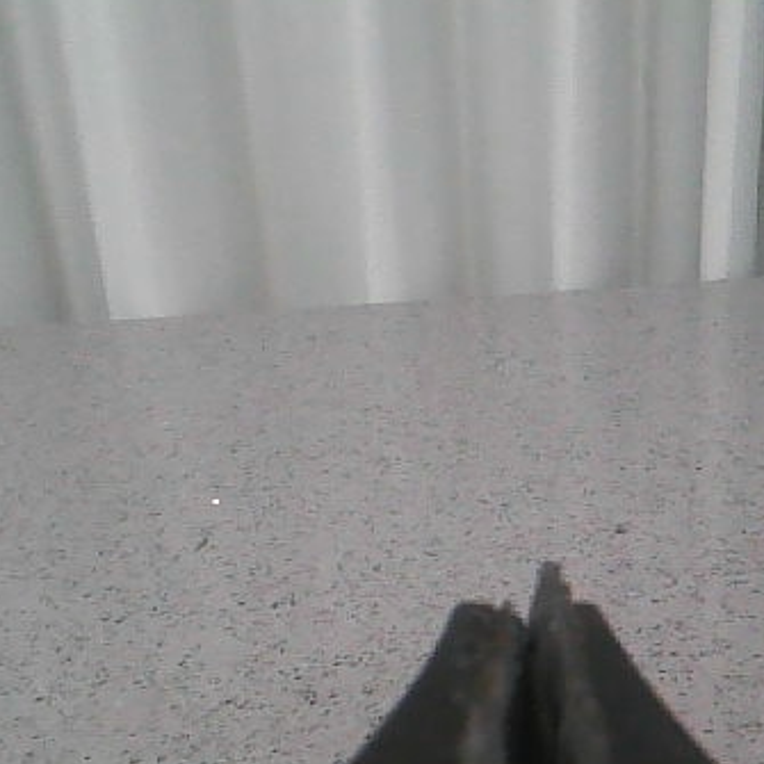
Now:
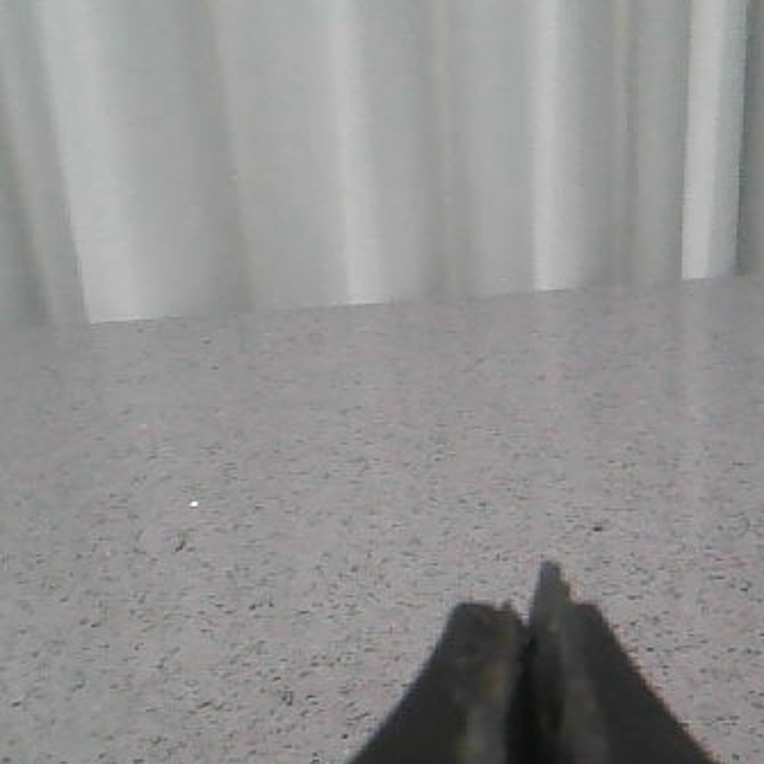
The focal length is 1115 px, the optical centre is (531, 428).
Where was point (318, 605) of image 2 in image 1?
[340, 604]
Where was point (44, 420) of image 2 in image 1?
[66, 416]
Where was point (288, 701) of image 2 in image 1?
[311, 700]
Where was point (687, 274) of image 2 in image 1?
[706, 276]
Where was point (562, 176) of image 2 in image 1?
[584, 177]
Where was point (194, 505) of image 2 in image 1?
[216, 502]
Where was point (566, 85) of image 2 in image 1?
[590, 85]
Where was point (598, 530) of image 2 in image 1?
[620, 532]
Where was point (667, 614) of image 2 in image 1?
[690, 619]
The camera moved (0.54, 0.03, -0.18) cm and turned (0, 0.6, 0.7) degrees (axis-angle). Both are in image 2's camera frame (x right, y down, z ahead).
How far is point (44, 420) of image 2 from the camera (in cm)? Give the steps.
In image 1: (66, 416)
Lens distortion: small
Without the rotation = (66, 416) rotated by (0, -0.6, -0.7) degrees = (52, 422)
Disparity in x = 52 − 44 = 8 px, too small to triangulate
Depth by eye ≈ 61.3 cm
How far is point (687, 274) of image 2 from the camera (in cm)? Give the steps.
In image 1: (706, 276)
Lens distortion: small
Without the rotation = (706, 276) rotated by (0, -0.6, -0.7) degrees = (692, 274)
Disparity in x = 692 − 687 = 5 px, too small to triangulate
Depth by eye ≈ 80.9 cm
